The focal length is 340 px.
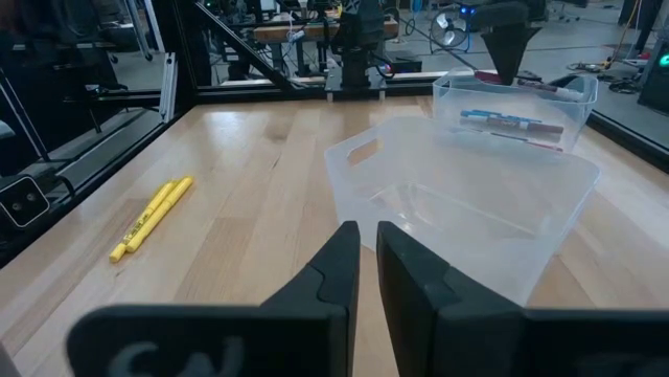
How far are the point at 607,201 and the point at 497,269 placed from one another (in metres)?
0.21

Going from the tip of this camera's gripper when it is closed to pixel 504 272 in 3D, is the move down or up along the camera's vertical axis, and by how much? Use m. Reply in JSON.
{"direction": "down", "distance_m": 0.050}

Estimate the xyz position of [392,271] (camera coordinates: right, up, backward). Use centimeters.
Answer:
(1.4, -2.1, -8.5)

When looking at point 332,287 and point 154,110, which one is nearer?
point 332,287

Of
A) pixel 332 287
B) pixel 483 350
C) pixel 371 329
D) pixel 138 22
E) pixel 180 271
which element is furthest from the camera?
pixel 138 22

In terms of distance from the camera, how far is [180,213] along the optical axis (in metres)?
0.39

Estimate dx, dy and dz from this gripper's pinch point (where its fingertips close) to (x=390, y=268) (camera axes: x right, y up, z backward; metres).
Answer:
(0.004, -0.002, 0.022)

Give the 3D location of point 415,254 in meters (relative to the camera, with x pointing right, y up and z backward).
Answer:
(0.019, -0.016, -0.080)

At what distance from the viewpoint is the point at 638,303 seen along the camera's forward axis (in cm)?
25.9

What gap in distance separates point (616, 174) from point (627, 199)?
6.4 centimetres

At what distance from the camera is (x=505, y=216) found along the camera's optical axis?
350 mm

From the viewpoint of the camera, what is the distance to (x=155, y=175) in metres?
0.48

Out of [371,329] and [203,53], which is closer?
[371,329]

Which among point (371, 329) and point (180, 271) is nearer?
point (371, 329)

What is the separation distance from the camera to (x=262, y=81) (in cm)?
80.3

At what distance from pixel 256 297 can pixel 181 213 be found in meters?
0.17

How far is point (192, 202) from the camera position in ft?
1.33

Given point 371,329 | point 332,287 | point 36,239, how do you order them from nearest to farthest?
point 332,287 < point 371,329 < point 36,239

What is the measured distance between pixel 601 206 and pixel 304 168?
0.36m

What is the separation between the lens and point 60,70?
75.7 centimetres

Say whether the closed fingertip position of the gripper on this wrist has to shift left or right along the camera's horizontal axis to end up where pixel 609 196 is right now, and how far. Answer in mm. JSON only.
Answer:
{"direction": "right", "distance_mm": 306}

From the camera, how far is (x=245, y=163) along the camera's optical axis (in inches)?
19.40

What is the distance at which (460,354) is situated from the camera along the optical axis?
0.05m

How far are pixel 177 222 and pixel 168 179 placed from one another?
0.374 ft

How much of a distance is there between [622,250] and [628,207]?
8.7 cm

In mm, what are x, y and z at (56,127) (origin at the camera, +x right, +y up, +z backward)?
(-544, 118, -655)

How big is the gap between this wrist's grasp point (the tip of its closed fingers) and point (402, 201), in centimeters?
27.7
